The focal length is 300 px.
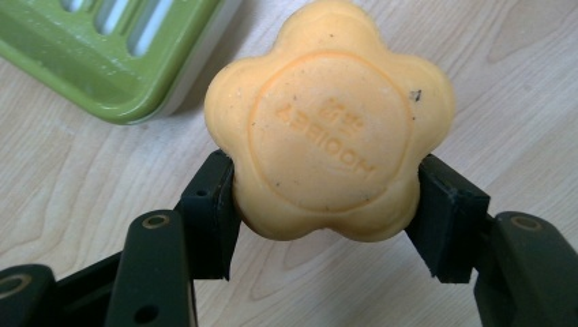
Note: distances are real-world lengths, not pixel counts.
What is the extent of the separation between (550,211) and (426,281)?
0.074 meters

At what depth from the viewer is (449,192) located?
6.9cm

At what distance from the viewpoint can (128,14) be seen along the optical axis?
0.421 feet

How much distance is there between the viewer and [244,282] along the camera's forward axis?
17.0 centimetres

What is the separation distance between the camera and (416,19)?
138 millimetres

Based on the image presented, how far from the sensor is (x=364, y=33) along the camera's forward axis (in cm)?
6.1

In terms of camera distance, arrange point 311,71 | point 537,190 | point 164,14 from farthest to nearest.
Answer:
1. point 537,190
2. point 164,14
3. point 311,71

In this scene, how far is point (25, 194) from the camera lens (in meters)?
0.165

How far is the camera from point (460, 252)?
0.071 meters

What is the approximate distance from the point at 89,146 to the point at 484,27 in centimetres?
20.7

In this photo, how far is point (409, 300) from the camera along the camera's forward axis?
0.167 metres

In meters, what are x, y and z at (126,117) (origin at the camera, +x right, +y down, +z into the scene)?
(-0.065, -0.018, 0.117)

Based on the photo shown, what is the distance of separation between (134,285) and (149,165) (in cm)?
11.9

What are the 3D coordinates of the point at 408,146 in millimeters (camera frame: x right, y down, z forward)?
(26, -4, 63)

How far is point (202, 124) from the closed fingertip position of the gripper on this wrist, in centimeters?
7.1

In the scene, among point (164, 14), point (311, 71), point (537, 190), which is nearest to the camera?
point (311, 71)

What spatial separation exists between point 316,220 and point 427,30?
0.120 metres

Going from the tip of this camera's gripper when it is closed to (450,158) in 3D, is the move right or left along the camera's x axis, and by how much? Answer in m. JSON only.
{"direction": "right", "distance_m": 0.073}

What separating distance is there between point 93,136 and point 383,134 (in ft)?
0.510

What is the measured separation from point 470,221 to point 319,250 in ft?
0.343

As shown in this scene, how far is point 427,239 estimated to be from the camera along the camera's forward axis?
0.254ft

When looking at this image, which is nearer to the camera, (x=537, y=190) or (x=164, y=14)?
(x=164, y=14)

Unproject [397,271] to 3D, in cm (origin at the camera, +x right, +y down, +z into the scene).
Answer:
(6.0, 6.0, 16.4)

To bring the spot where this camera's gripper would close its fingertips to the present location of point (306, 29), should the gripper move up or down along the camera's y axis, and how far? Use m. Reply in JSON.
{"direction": "up", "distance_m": 0.030}

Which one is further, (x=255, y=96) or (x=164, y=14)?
(x=164, y=14)

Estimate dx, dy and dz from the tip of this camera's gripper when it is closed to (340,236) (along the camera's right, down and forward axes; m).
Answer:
(0.018, 0.038, 0.050)

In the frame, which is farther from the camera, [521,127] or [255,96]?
[521,127]
